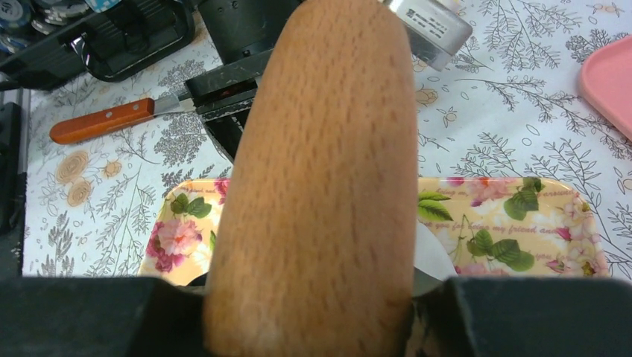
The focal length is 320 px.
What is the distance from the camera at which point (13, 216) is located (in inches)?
12.63

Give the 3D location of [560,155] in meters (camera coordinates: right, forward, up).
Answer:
(0.165, 0.218, 0.018)

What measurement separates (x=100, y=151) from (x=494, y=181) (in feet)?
1.206

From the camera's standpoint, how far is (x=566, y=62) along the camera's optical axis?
0.249 metres

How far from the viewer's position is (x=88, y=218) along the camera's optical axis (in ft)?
0.977

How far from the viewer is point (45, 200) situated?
323 millimetres

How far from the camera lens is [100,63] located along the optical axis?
373 mm

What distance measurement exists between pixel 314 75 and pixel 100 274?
0.974 ft

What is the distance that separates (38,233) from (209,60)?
0.242 meters

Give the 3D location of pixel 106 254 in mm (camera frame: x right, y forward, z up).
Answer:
(-183, 274, -62)

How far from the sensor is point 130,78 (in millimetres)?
383

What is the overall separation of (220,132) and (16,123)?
0.356m

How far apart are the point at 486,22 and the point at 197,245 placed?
12.39 inches

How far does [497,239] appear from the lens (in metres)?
0.201

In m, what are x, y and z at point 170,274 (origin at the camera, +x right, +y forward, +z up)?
(-0.114, 0.246, -0.071)

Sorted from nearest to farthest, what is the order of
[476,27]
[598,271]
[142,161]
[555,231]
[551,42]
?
[598,271] < [555,231] < [551,42] < [476,27] < [142,161]

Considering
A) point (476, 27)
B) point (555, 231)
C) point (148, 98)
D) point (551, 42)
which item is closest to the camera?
point (555, 231)

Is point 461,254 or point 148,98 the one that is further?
point 148,98

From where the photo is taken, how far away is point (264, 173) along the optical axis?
1.92 inches

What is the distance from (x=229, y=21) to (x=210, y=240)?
15.9 cm

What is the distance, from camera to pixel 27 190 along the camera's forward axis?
0.338 meters

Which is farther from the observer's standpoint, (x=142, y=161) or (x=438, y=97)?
(x=142, y=161)

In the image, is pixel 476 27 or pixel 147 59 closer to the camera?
pixel 476 27
